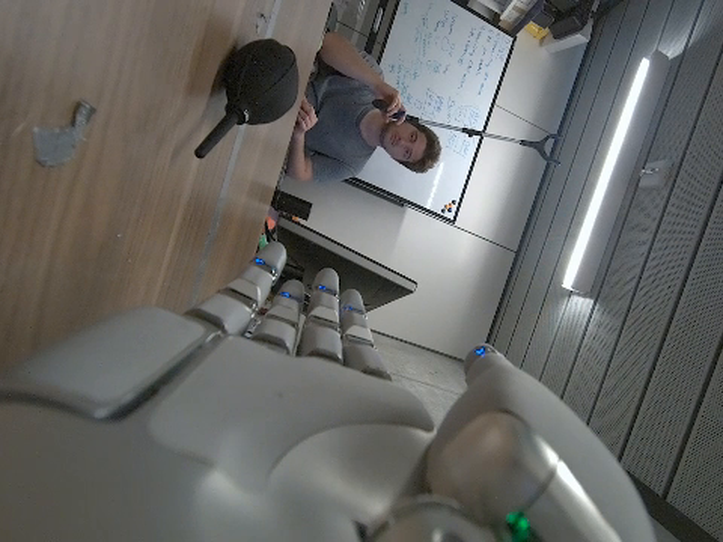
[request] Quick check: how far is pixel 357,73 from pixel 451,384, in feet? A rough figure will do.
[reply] The segment joining pixel 357,73 and pixel 451,384 has a length of 5 ft.
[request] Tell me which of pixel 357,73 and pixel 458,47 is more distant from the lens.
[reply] Of pixel 357,73 and pixel 458,47, the one sitting further away is pixel 458,47.
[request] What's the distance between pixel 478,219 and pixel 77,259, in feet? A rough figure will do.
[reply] The estimated distance from pixel 77,259 to pixel 478,219 is 8 ft.
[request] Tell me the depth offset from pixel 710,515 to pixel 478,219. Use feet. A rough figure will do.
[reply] Along the optical axis, pixel 478,219 lies beyond pixel 710,515 by 5 ft.
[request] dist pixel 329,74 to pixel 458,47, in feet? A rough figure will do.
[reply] Taking depth into account, pixel 329,74 and pixel 458,47 are 4 ft apart.
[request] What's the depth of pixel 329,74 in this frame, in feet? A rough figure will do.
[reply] Relative to the camera, pixel 329,74 sits at a depth of 5 ft.
